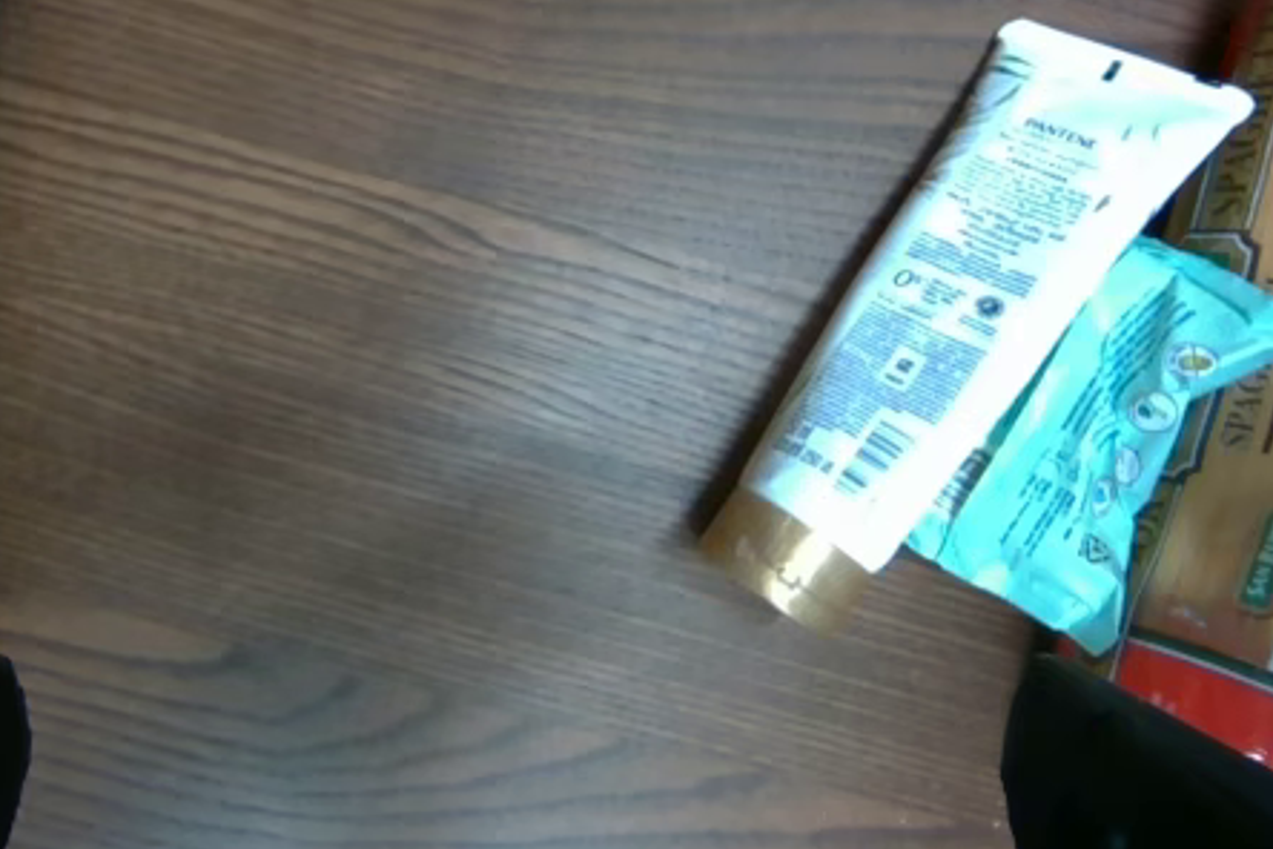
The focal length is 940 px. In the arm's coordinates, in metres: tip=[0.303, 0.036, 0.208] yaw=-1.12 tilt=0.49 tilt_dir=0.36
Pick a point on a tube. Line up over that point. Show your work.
Tube: pixel (1090, 127)
Spot straight below the gripper: (464, 499)
Error right in the image ≈ 0.193 m
Error up in the image ≈ 0.120 m
Image right, in the arm's axes = (cos(yaw), sin(yaw)) = (cos(-1.12), sin(-1.12)) = (0.436, -0.900)
Image up, in the arm's axes = (-sin(yaw), cos(yaw)) = (0.900, 0.436)
Move = error right × image right + error up × image up = 0.193 × (0.436, -0.900) + 0.120 × (0.900, 0.436) = (0.192, -0.121) m
Goal = tip + move = (0.303, 0.036) + (0.192, -0.121) = (0.495, -0.085) m
Length of the move = √(0.192² + (-0.121)²) = 0.227 m
Lined up already (within 0.02 m)? 0.227 ≥ 0.02, so no
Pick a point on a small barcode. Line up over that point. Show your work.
Small barcode: pixel (887, 443)
Spot straight below the gripper: (464, 499)
Error right in the image ≈ 0.123 m
Error up in the image ≈ 0.022 m
Image right, in the arm's axes = (cos(yaw), sin(yaw)) = (cos(-1.12), sin(-1.12)) = (0.436, -0.900)
Image up, in the arm's axes = (-sin(yaw), cos(yaw)) = (0.900, 0.436)
Move = error right × image right + error up × image up = 0.123 × (0.436, -0.900) + 0.022 × (0.900, 0.436) = (0.073, -0.101) m
Goal = tip + move = (0.303, 0.036) + (0.073, -0.101) = (0.376, -0.065) m
Length of the move = √(0.073² + (-0.101)²) = 0.125 m
Lined up already (within 0.02 m)? 0.125 ≥ 0.02, so no
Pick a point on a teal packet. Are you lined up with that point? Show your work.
Teal packet: pixel (1179, 328)
Spot straight below the gripper: (464, 499)
Error right in the image ≈ 0.214 m
Error up in the image ≈ 0.057 m
Image right, in the arm's axes = (cos(yaw), sin(yaw)) = (cos(-1.12), sin(-1.12)) = (0.436, -0.900)
Image up, in the arm's axes = (-sin(yaw), cos(yaw)) = (0.900, 0.436)
Move = error right × image right + error up × image up = 0.214 × (0.436, -0.900) + 0.057 × (0.900, 0.436) = (0.145, -0.168) m
Goal = tip + move = (0.303, 0.036) + (0.145, -0.168) = (0.448, -0.132) m
Length of the move = √(0.145² + (-0.168)²) = 0.222 m
Lined up (within 0.02 m)? 0.222 ≥ 0.02, so no
